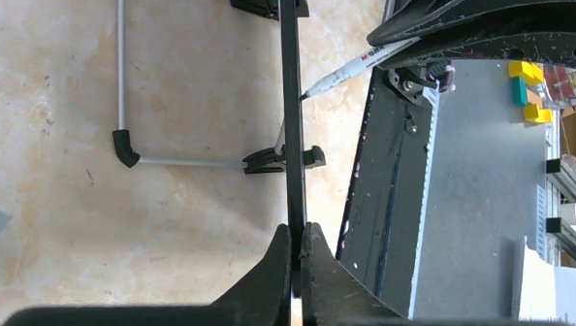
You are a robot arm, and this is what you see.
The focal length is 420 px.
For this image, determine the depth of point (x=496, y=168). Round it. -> 67 cm
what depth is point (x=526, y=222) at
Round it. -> 71 cm
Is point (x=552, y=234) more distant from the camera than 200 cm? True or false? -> False
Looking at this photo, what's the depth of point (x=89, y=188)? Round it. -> 27 cm
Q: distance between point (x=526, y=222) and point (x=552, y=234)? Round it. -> 12 cm
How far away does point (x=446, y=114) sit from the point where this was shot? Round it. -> 59 cm
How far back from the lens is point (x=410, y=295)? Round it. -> 46 cm
